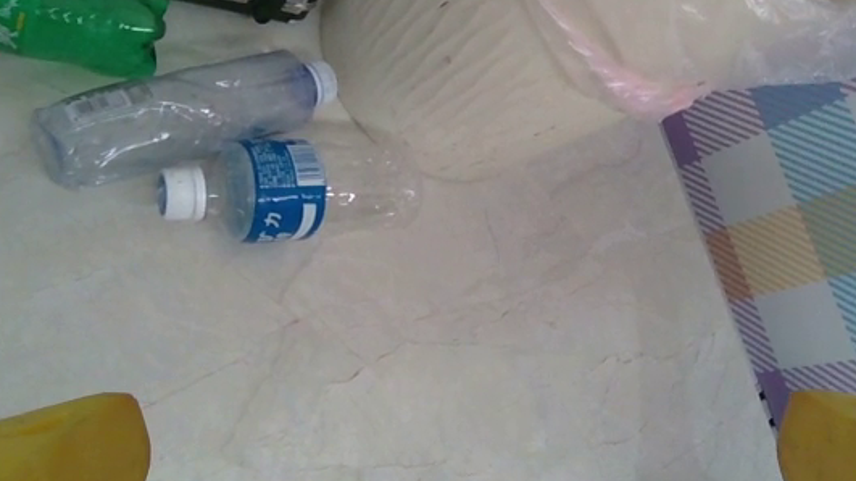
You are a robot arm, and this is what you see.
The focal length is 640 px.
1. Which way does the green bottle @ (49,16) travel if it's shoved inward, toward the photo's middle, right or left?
right
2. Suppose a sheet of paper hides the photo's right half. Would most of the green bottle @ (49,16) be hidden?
no
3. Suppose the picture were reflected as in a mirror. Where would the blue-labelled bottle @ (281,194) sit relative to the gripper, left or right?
right
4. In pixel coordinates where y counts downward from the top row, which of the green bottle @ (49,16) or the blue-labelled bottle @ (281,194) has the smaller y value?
the green bottle
